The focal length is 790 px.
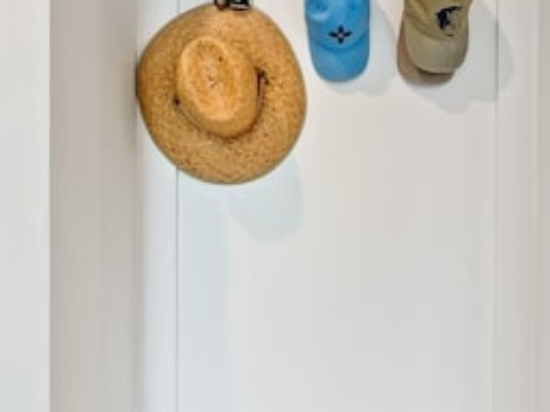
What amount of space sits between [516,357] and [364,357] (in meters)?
0.33

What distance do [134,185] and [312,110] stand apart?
412 mm

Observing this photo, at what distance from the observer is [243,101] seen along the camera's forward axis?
4.88 ft

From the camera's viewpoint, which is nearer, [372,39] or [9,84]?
[9,84]

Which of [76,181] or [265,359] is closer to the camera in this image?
[76,181]

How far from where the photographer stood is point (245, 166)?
5.22ft

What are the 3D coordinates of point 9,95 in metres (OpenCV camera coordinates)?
(-0.38, -0.16, 1.19)

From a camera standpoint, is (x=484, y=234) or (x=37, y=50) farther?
(x=484, y=234)

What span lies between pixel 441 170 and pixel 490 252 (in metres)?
0.21

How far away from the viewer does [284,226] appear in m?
1.72

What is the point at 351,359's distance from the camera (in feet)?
5.54

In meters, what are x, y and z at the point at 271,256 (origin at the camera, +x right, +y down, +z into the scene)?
(0.00, 0.11, 1.71)

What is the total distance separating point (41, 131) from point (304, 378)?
80 centimetres

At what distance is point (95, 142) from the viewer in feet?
4.71

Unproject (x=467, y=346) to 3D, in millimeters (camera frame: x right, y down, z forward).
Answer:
(415, 304, 1661)

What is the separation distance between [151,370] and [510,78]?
992mm

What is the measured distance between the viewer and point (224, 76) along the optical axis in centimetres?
147

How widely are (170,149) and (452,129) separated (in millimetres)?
598

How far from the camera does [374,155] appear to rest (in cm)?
171

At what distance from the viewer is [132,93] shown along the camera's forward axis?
1683mm

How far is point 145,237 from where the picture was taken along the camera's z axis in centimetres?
172
